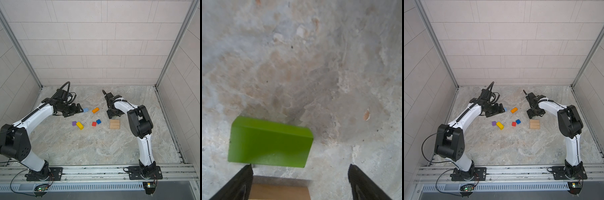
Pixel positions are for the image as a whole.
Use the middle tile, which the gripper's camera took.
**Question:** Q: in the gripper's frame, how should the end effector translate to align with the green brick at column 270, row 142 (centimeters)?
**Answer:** About 2.1 cm left and 2.8 cm up.

